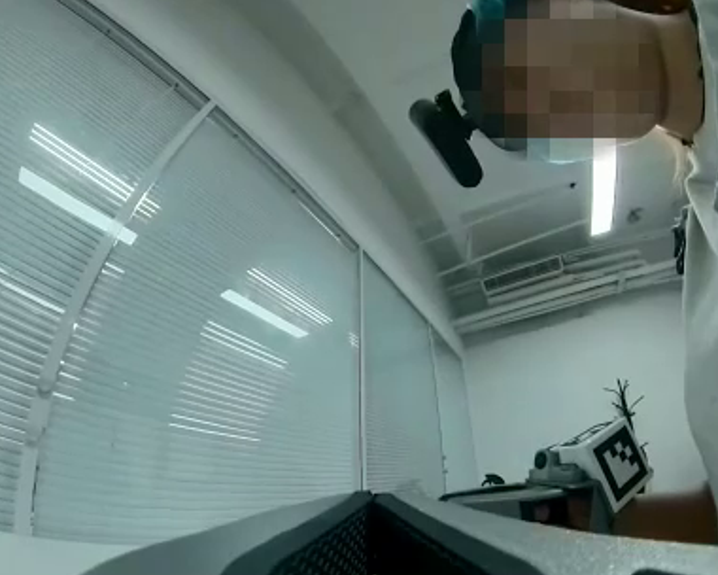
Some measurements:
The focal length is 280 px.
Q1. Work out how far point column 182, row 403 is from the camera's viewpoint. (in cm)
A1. It's 62.5 centimeters away.

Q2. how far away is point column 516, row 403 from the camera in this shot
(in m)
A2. 2.756 meters or so.

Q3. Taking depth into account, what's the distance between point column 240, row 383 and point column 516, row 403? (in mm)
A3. approx 3075 millimeters

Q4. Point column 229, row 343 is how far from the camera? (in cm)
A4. It's roughly 82.2 centimeters from the lens.

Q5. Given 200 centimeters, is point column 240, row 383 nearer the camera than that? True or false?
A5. True

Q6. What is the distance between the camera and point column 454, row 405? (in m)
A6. Estimated at 2.491 meters.

